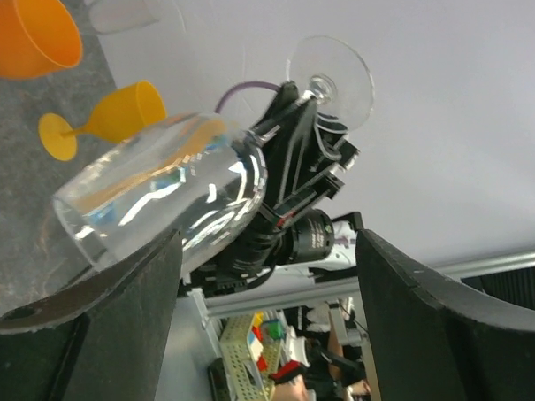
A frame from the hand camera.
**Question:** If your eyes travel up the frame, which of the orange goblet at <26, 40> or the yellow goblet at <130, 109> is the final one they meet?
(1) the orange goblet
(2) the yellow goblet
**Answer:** (1) the orange goblet

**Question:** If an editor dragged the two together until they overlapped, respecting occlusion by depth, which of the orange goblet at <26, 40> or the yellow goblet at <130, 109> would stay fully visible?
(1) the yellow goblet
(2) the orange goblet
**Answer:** (2) the orange goblet

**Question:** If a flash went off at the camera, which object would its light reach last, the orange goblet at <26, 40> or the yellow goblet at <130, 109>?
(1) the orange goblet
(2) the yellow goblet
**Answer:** (2) the yellow goblet

